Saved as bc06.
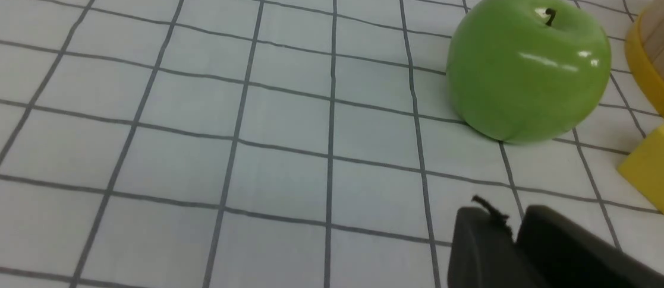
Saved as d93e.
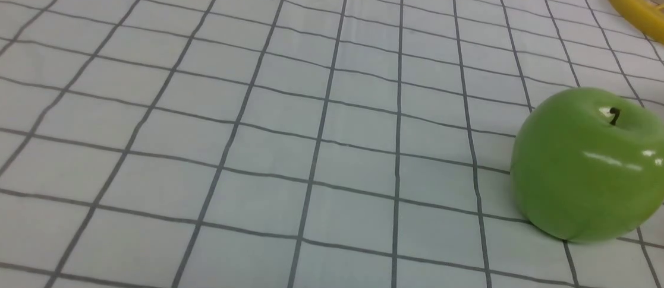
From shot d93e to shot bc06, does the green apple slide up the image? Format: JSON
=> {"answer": "yes"}
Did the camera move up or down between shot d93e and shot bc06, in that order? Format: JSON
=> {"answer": "down"}
